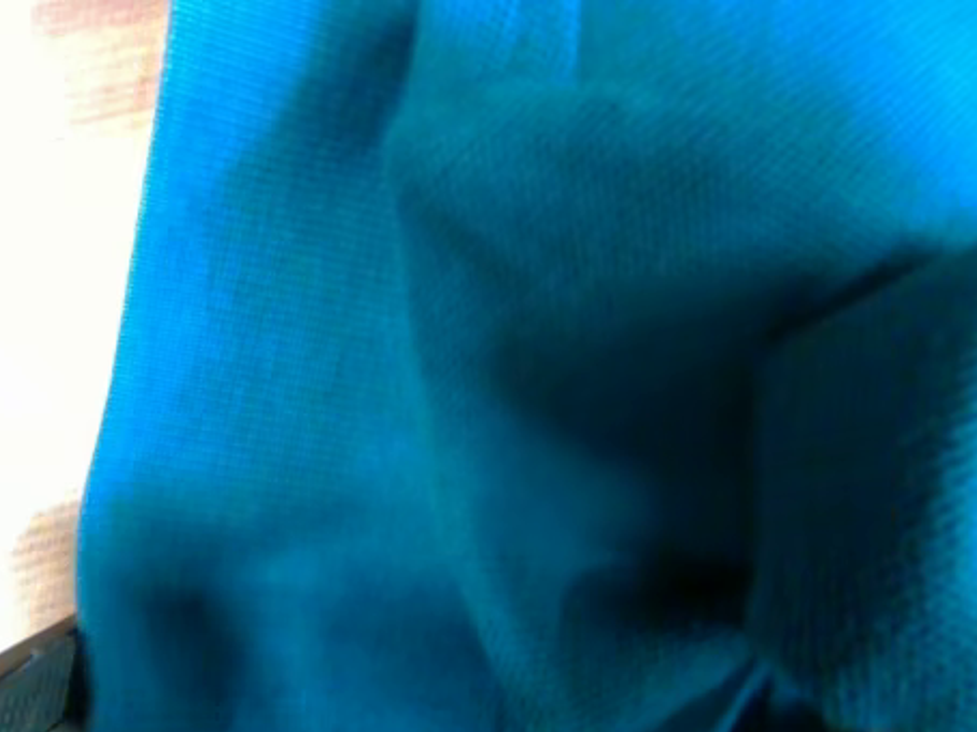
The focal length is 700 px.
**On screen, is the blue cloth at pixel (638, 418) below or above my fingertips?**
Above

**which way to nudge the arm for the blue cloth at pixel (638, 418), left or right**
Right

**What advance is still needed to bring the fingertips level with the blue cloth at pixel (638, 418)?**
~6 millimeters

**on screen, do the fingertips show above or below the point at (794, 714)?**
Above

